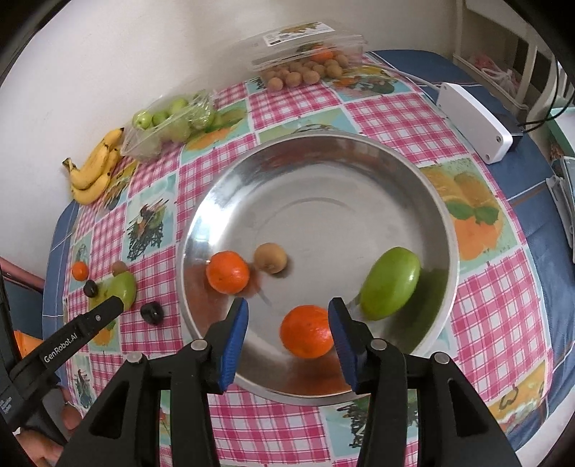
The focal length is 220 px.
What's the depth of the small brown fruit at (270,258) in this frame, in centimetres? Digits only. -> 18
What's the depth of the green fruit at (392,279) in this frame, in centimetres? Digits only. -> 14
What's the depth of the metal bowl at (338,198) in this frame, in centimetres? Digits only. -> 20
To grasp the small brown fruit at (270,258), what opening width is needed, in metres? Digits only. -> 0.03
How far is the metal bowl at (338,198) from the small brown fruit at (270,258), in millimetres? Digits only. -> 88
